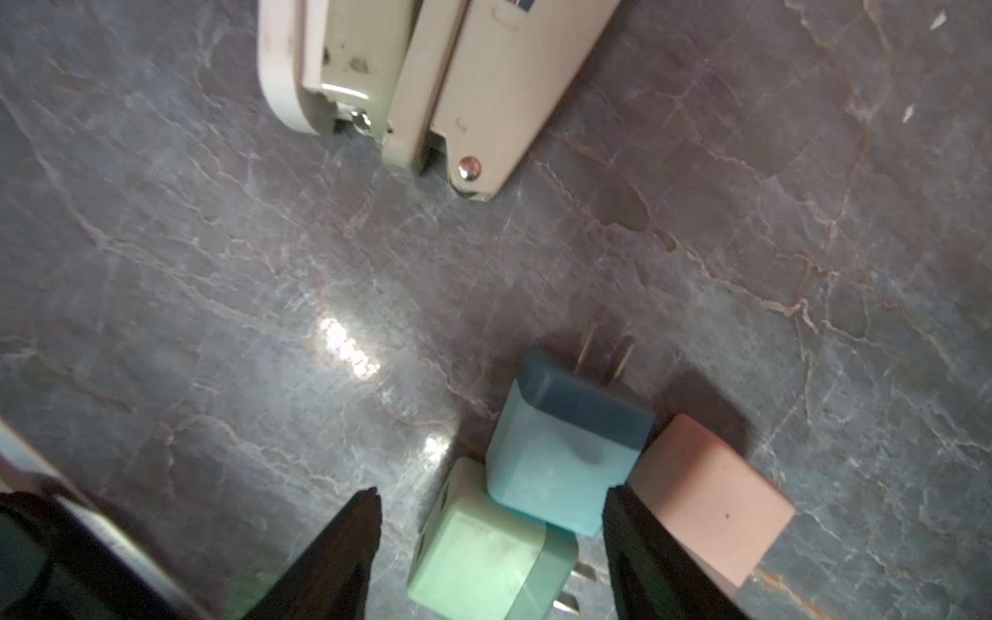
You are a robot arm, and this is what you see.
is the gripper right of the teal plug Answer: No.
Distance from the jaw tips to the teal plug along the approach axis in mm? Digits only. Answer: 16
